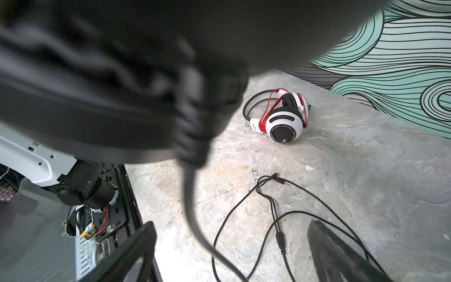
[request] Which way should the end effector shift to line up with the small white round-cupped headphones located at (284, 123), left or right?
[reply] right
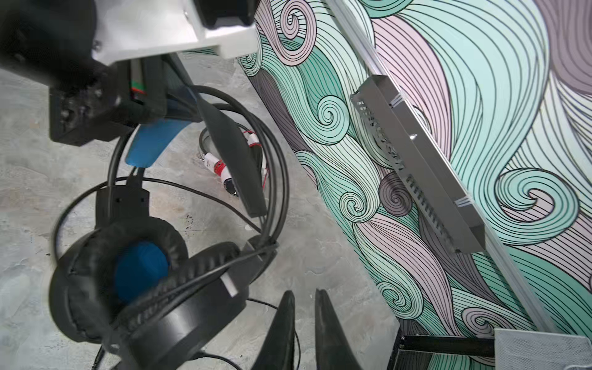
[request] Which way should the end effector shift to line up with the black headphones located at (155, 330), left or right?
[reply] left
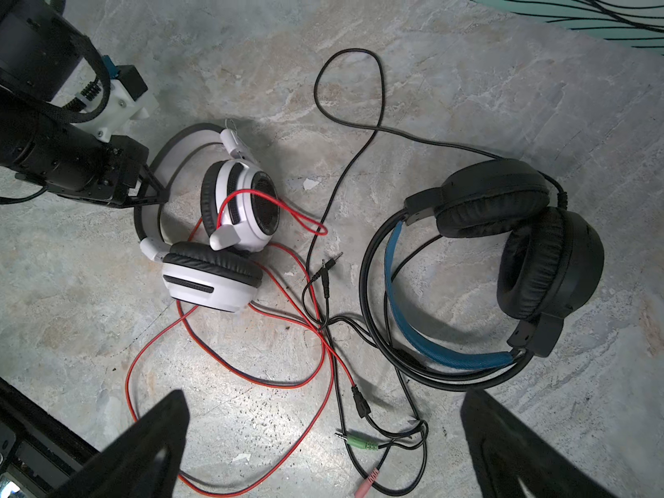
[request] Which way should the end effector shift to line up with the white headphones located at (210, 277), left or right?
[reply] left
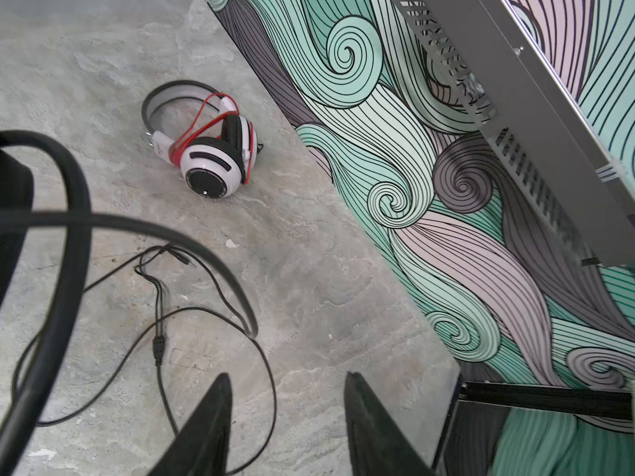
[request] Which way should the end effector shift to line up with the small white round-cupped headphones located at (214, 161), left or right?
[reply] left
